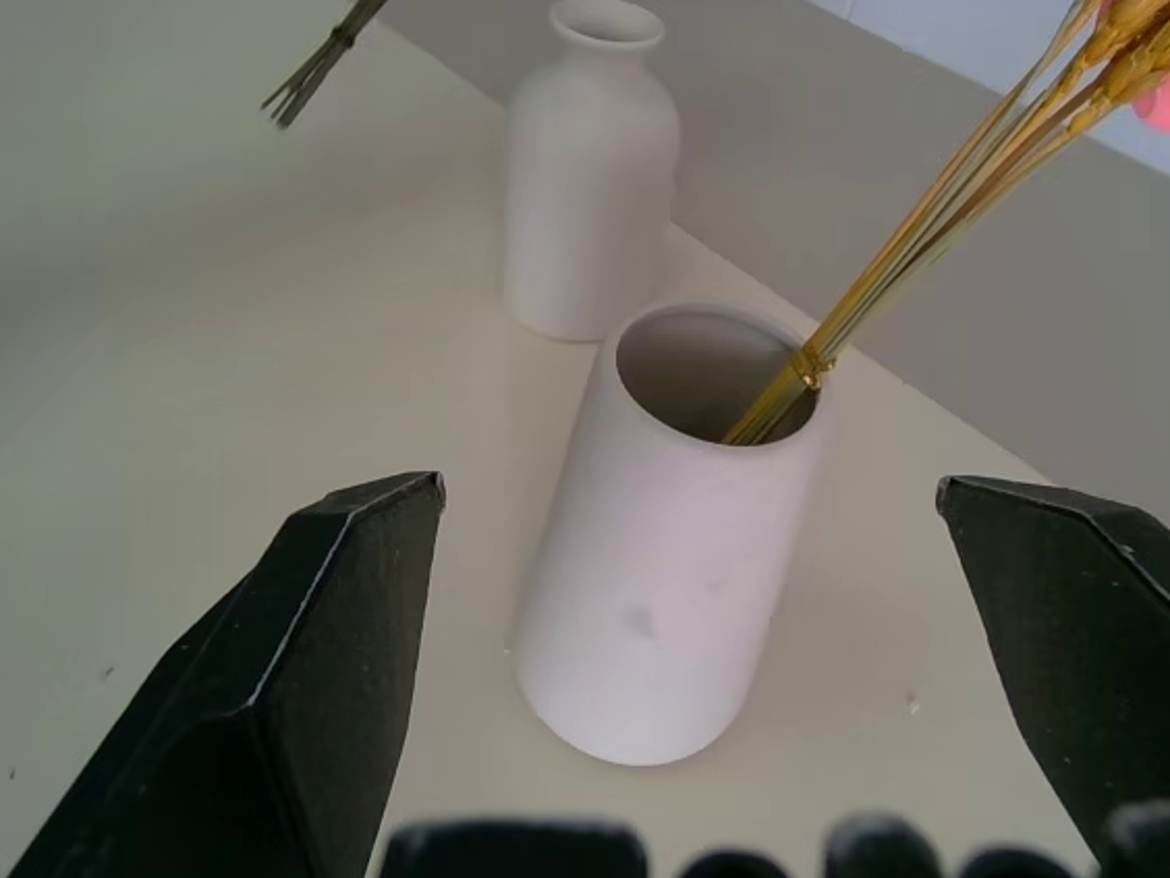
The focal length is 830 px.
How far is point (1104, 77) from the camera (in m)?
0.143
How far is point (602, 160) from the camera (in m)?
0.334
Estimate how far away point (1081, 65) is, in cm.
14.3
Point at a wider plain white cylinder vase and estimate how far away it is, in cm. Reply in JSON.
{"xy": [666, 546], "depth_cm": 19.5}
